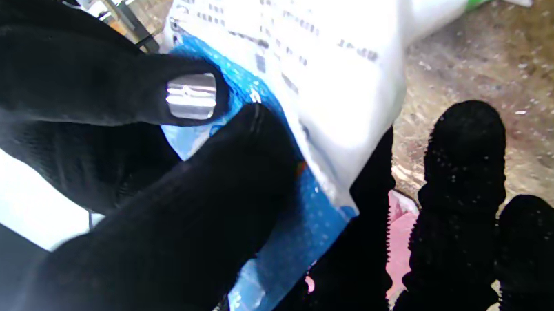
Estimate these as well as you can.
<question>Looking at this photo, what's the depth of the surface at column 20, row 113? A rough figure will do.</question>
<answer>14 cm</answer>
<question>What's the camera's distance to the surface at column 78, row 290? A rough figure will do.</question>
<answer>6 cm</answer>
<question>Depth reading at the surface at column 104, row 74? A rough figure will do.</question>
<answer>12 cm</answer>
